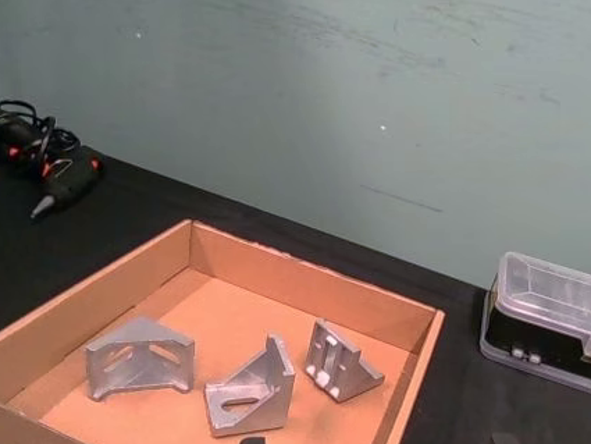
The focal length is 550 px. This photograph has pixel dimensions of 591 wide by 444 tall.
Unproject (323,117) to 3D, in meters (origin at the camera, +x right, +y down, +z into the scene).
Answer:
(0.040, -0.146, 0.784)

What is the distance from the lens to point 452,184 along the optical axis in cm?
73.7

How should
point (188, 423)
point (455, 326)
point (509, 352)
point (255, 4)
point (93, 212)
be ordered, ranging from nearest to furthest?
1. point (188, 423)
2. point (509, 352)
3. point (455, 326)
4. point (93, 212)
5. point (255, 4)

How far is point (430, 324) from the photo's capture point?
1.161 ft

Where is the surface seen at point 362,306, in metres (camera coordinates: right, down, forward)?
(0.048, 0.061, 0.385)

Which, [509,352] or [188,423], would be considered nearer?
[188,423]

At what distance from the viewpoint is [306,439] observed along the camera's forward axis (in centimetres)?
29.4

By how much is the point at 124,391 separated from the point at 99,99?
2.434 feet

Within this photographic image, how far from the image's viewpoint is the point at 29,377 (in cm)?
29.8

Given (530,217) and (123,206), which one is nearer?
(123,206)

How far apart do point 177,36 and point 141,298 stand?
56.8 cm

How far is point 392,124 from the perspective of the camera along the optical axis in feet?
2.445

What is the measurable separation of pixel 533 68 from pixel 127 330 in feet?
1.855

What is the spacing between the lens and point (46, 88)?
3.239 feet

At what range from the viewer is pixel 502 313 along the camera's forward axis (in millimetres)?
375

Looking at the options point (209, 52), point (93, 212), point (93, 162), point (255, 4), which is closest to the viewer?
point (93, 212)

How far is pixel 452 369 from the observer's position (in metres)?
0.373

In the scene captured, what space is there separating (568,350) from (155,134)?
2.409 ft

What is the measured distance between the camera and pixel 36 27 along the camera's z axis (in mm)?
950

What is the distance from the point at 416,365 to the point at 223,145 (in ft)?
2.056

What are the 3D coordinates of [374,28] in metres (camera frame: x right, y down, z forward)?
(0.102, -0.247, 0.714)

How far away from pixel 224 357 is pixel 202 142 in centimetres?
59.2

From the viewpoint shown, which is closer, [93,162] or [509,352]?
[509,352]
